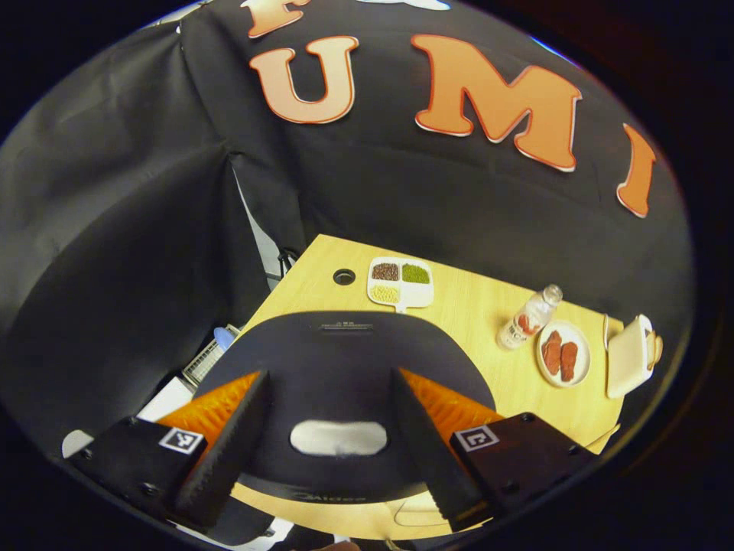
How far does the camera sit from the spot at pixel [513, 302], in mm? 602
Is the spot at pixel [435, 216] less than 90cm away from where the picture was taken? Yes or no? yes
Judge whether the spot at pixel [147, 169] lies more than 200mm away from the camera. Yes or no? yes
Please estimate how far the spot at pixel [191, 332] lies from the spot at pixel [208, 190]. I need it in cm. 63.9
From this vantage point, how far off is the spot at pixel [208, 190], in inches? 26.8
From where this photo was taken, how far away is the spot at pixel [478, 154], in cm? 43.6
